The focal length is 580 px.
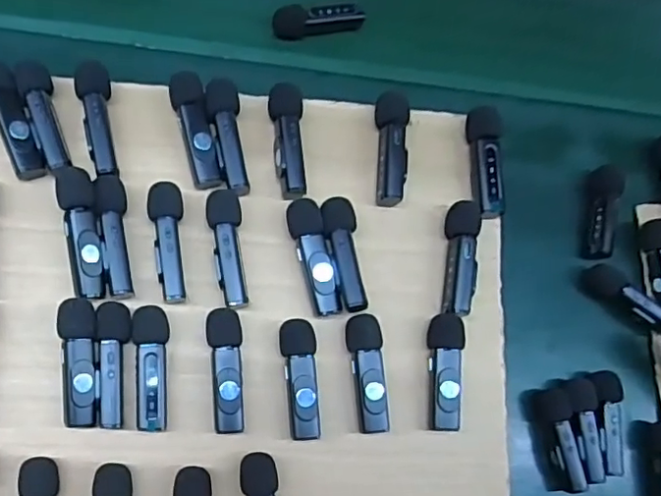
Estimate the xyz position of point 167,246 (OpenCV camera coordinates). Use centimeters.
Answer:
(-8.8, -0.1, 30.4)

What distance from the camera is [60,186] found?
29.2 centimetres

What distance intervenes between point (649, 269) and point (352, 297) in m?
0.239

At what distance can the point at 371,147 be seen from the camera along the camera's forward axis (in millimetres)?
371

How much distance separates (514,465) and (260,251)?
21.7 cm

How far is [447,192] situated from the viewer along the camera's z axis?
0.375 m

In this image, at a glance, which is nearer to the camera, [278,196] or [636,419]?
[278,196]

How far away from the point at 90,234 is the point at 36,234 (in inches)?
1.52

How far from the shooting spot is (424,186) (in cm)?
37.2

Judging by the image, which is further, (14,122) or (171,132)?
(171,132)

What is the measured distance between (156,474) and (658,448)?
32.2cm

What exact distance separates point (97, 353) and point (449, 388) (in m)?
0.189

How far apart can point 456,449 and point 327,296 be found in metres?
0.113

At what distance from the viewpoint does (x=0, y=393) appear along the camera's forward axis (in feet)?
0.897

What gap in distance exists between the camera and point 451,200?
37.0 centimetres

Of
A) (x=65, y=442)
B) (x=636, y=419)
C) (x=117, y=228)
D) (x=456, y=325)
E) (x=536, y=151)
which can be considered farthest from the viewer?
(x=536, y=151)

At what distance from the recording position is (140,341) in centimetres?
29.0

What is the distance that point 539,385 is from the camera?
1.352ft

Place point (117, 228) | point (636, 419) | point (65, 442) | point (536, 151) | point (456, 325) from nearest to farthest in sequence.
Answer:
point (65, 442), point (117, 228), point (456, 325), point (636, 419), point (536, 151)

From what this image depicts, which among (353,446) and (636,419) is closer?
(353,446)

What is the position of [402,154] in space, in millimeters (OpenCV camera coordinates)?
(37, -50, 357)

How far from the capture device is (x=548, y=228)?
43.5 centimetres

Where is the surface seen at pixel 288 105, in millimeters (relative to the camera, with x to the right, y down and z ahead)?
(-27, -78, 350)
